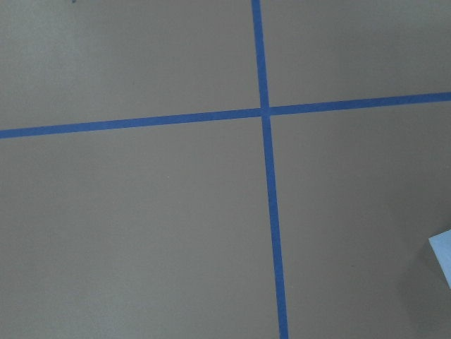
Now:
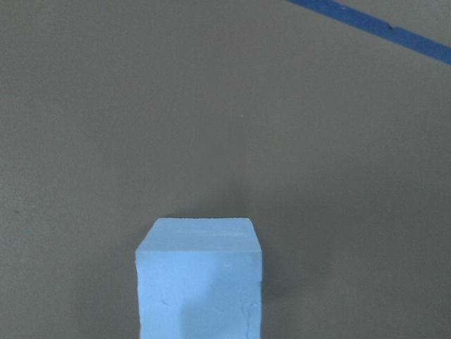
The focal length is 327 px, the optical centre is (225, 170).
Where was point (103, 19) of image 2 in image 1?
[361, 150]
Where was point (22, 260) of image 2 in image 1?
[363, 293]
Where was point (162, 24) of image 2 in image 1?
[391, 140]
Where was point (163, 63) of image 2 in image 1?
[399, 159]
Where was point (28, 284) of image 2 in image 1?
[370, 306]
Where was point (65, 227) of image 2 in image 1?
[380, 265]
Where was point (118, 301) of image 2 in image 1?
[424, 297]
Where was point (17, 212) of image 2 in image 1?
[351, 267]
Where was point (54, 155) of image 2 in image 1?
[360, 228]
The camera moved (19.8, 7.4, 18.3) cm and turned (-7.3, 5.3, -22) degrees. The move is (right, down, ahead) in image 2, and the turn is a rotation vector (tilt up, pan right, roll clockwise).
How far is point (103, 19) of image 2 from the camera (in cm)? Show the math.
In image 1: (361, 150)
Lens distortion: small
Corrected for the turn = (361, 150) rotated by (7.3, -5.3, 22) degrees = (334, 156)
Shift in x = 334 - 103 = 231 px
Pixels from centre = 334 - 225 = 109 px
Depth = (focal length * move right - pixels from centre * move ahead) / shift = (327 * 19.8 - 109 * 18.3) / 231 = (6474.6 - 1994.7) / 231 = 4479.9 / 231 = 19.4 cm
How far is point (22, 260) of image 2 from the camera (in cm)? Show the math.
In image 1: (363, 293)
Lens distortion: small
Corrected for the turn = (363, 293) rotated by (7.3, -5.3, 22) degrees = (280, 279)
Shift in x = 280 - 22 = 258 px
Pixels from centre = 280 - 225 = 55 px
Depth = (focal length * move right - pixels from centre * move ahead) / shift = (327 * 19.8 - 55 * 18.3) / 258 = (6474.6 - 1006.5) / 258 = 5468.1 / 258 = 21.2 cm
